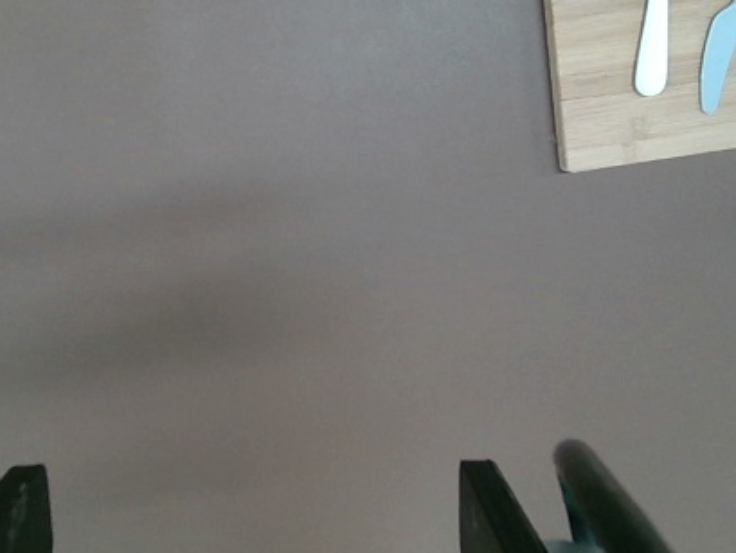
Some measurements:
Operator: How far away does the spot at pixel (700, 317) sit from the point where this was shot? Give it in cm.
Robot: ~59.3 cm
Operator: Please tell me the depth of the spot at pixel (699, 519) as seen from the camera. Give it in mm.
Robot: ~640 mm
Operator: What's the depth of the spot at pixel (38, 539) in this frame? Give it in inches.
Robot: ~5.6 in
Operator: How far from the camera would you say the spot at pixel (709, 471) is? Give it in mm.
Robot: ~629 mm
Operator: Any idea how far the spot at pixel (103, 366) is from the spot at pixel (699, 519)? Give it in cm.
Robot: ~51.9 cm
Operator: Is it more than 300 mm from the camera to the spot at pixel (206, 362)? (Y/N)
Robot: Y
